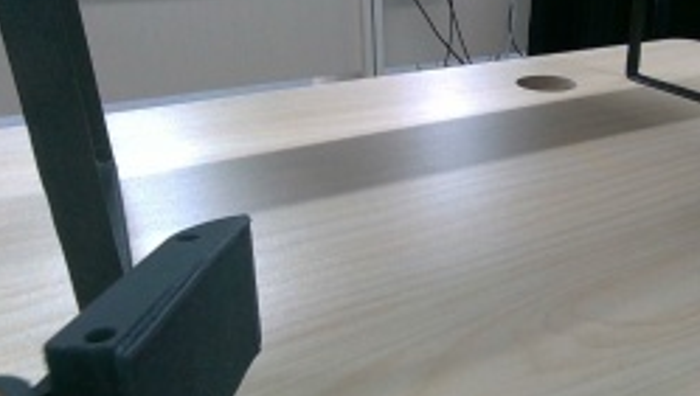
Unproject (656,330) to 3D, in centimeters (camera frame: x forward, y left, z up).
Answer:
(22.0, -11.8, -5.1)

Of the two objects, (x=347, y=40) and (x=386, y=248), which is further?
(x=347, y=40)

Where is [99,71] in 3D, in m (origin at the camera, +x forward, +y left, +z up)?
(1.368, 0.513, 0.264)

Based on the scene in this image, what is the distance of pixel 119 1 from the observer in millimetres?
1318

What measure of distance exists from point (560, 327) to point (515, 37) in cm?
153.0

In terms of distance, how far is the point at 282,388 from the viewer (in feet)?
0.68

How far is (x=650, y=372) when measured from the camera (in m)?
0.20

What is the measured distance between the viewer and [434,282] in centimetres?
26.0

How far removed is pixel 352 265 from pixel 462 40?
1413 mm

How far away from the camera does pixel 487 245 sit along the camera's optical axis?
284mm

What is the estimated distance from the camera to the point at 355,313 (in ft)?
0.80

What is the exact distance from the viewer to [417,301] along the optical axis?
9.77 inches

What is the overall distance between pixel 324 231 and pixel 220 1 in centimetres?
117.7

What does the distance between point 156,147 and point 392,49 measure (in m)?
1.19

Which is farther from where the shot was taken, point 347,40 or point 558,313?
point 347,40

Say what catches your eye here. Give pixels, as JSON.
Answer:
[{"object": "rack leg", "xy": [43, 77]}]

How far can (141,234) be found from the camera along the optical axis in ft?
1.01
